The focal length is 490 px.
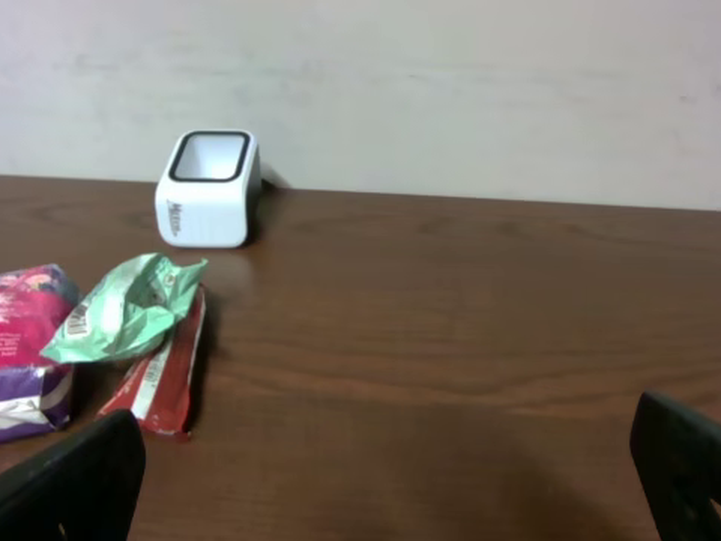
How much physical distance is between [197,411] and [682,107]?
573 mm

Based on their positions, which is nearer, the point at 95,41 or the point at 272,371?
the point at 272,371

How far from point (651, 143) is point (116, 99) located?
2.086 feet

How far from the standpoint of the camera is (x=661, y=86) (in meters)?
0.515

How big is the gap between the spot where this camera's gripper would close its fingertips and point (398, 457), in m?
0.206

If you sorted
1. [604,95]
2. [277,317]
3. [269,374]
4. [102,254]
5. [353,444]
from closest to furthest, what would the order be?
1. [353,444]
2. [269,374]
3. [277,317]
4. [102,254]
5. [604,95]

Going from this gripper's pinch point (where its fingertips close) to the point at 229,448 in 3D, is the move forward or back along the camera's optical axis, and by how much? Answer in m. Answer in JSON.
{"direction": "forward", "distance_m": 0.197}

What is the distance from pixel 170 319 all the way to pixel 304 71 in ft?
1.168

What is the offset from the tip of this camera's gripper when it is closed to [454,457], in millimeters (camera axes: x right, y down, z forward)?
(53, 76, 190)

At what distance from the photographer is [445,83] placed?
1.775ft

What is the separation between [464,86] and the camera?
54.0 cm

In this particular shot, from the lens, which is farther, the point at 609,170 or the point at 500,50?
the point at 609,170

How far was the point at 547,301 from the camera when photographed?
1.371 ft

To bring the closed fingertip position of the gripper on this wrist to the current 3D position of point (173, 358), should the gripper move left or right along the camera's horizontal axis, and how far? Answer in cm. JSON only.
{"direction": "left", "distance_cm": 12.2}

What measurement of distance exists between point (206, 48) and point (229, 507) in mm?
489

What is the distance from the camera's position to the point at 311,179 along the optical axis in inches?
24.45

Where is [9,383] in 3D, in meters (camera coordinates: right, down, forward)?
(-0.194, 0.063, 0.274)

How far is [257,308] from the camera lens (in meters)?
0.409

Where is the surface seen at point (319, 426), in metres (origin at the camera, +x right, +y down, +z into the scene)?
(-0.025, 0.097, 0.305)

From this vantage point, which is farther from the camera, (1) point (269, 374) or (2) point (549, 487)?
(1) point (269, 374)

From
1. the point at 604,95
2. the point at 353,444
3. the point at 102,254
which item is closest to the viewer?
the point at 353,444

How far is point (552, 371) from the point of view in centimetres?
34.4

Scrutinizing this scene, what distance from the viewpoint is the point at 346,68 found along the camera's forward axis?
0.547m

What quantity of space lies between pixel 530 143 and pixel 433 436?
0.397m

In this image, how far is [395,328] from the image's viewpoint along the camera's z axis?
38.7 cm

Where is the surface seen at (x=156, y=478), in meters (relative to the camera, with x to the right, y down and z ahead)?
(-0.113, 0.116, 0.275)
